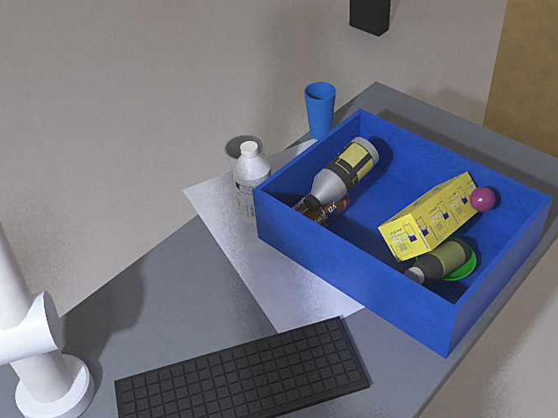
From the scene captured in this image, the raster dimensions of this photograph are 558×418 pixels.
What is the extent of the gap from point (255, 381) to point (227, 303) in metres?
0.168

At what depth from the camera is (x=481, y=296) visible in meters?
0.961

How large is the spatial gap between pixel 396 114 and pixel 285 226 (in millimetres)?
481

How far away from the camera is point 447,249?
40.84 inches

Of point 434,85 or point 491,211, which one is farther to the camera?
point 434,85

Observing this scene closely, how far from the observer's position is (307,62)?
2.856 meters

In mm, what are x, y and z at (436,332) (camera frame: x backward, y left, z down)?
(-950, -235, 186)

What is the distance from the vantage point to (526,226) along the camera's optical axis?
39.18 inches

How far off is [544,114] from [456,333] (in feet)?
4.898

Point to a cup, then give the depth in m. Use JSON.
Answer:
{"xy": [320, 108], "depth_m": 1.301}

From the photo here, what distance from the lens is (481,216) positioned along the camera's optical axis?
116.2 cm

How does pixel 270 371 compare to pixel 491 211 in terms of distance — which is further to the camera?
pixel 491 211

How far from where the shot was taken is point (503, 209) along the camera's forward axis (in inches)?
43.86

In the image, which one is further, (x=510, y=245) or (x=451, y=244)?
(x=451, y=244)

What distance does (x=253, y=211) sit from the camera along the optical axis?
1.181 metres

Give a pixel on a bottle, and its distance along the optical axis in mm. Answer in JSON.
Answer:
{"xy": [439, 262], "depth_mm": 1008}

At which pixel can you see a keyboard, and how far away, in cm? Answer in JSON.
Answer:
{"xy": [250, 377], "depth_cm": 95.6}

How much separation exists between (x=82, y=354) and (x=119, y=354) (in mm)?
59

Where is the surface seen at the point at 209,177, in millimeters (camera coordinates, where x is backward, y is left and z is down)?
(-2341, 251, -113)

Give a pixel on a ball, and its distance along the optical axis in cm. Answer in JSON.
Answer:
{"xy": [482, 199], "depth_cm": 105.1}

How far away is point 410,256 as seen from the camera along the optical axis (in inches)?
40.21
